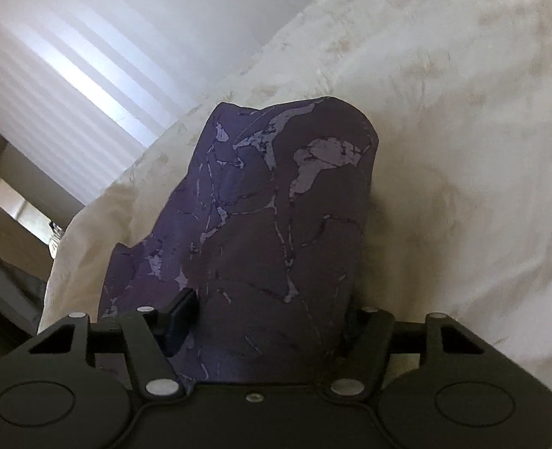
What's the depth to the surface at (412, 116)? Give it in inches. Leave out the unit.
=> 7.4
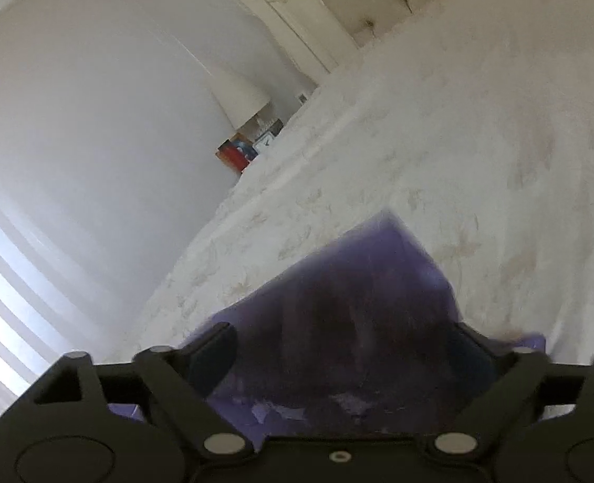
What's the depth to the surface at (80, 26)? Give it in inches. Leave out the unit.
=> 52.2
